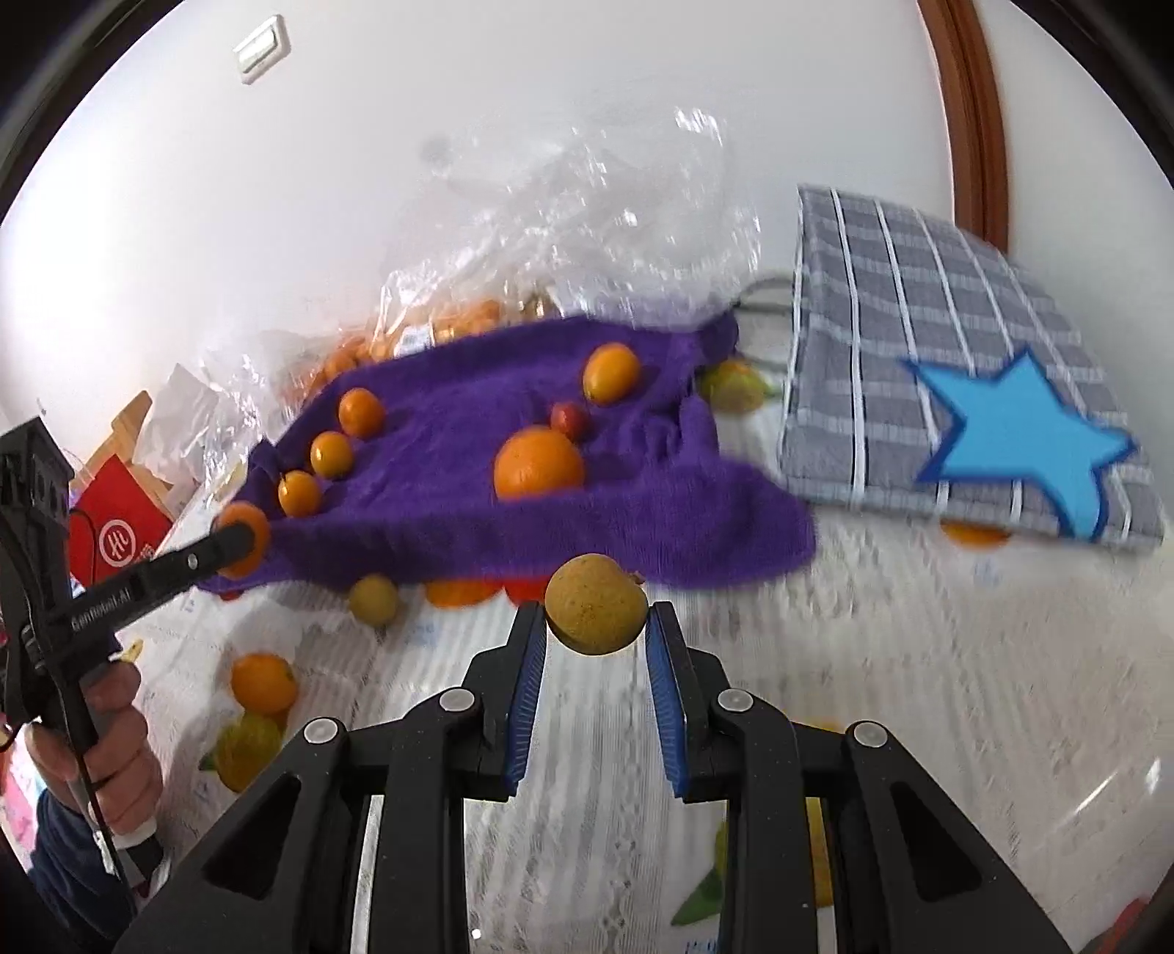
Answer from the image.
If this photo were printed as a transparency, would the grey checked cloth at pixel 917,293 appear on the right or left when viewed face-up?
right
Once the photo is flipped left to right, which side of the frame holds the grey checked cloth at pixel 917,293, right or left?
left
